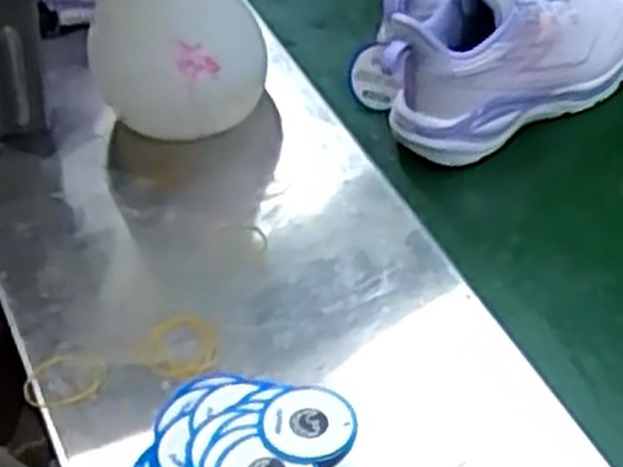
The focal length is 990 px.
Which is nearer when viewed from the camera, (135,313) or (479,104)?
(135,313)

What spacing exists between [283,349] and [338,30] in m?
0.343

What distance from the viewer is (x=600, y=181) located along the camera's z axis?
66.0 cm

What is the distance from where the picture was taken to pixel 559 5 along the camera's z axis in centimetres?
68.2

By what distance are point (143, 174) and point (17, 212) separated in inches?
3.15

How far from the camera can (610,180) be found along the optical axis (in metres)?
0.661

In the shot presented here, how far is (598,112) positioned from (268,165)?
9.70 inches

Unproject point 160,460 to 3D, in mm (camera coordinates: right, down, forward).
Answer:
(-73, 113, 507)

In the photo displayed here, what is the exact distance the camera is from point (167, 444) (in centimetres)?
51.3

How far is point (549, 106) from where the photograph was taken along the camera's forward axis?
0.701 m

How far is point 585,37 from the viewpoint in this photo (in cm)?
68.8

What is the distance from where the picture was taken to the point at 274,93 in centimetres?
73.6

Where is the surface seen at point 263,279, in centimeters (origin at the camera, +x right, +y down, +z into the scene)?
(-2.6, 2.8, 60.0)

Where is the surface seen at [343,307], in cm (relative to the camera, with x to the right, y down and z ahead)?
(2.0, 4.3, 57.6)

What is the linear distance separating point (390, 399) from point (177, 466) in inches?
4.41

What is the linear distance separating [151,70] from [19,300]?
169 mm

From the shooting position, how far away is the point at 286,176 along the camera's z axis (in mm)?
678

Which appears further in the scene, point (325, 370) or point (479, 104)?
point (479, 104)

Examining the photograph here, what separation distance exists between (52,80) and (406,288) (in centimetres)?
32.3

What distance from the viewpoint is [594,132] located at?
707 mm
